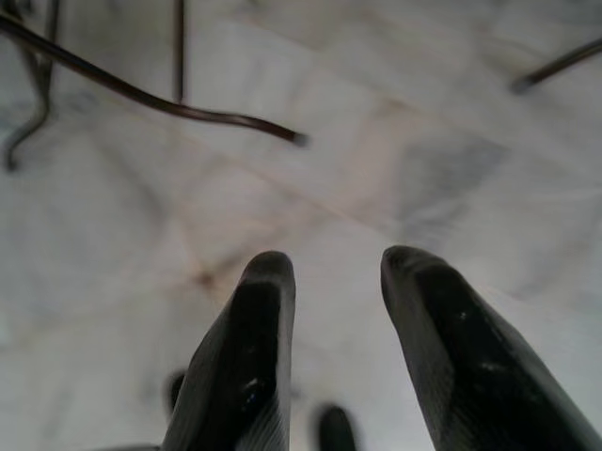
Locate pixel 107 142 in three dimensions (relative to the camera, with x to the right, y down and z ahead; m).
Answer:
(-0.419, -0.178, 0.820)

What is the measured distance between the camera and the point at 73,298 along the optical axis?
29.79 inches

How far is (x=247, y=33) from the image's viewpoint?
83.7 cm

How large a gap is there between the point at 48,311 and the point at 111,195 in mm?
258

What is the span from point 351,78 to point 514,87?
1.057ft

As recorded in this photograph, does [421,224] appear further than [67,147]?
No

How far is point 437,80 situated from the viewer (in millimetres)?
770

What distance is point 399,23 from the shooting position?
0.803 meters

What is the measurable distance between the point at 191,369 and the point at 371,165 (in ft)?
2.309

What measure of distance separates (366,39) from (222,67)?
0.311 meters

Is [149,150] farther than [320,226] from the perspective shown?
Yes

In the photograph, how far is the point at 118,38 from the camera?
34.58 inches

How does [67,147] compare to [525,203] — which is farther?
[67,147]

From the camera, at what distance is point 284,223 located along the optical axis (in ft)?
2.352

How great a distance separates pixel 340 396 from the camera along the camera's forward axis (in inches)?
23.63

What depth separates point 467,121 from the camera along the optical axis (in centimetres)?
75.0

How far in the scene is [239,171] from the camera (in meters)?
0.765

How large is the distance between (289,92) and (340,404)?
1.942 feet

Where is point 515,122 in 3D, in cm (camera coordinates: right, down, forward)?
(41.8, -20.1, 74.8)

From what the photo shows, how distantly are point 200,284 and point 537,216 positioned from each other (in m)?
0.634

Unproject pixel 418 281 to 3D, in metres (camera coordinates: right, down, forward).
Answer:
(0.023, 0.011, 0.075)
